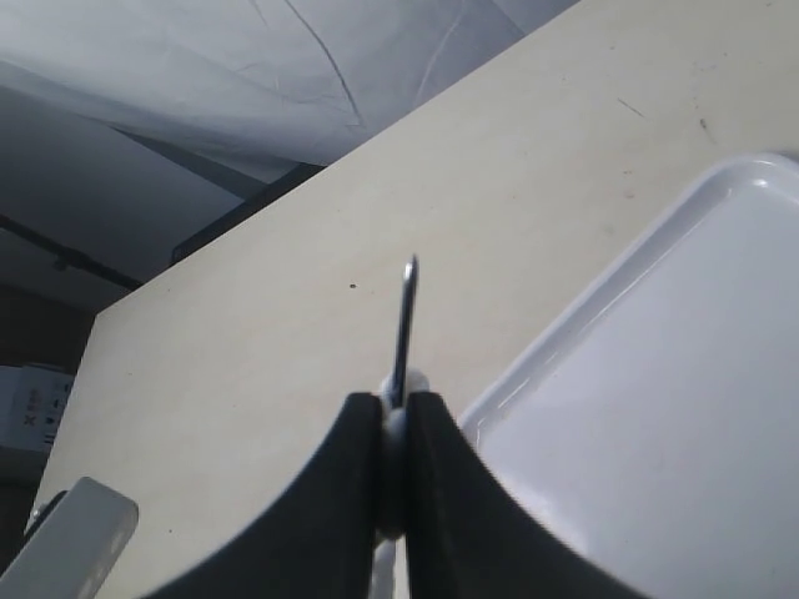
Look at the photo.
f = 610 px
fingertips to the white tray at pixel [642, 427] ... 0.25 metres.
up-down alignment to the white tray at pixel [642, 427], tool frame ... Down: 0.12 metres.
